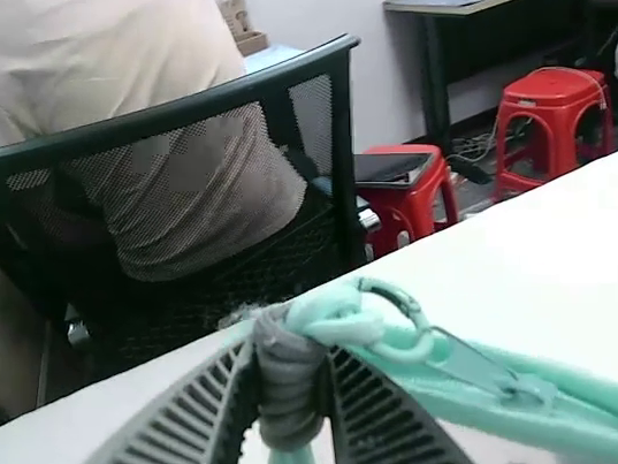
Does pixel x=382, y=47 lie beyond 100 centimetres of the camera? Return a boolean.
True
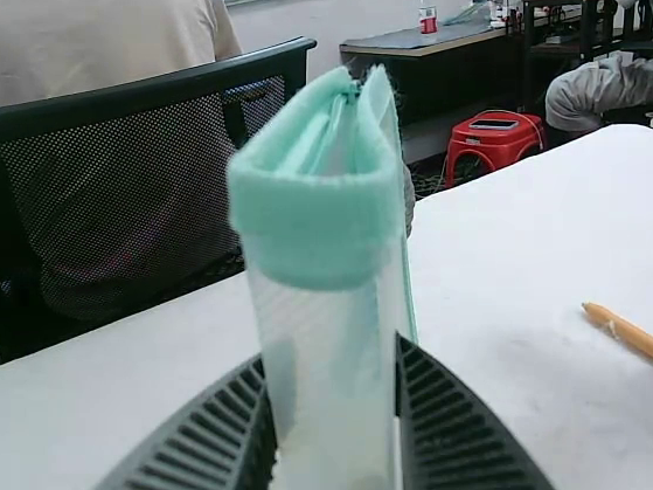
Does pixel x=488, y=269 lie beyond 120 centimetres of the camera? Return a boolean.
False
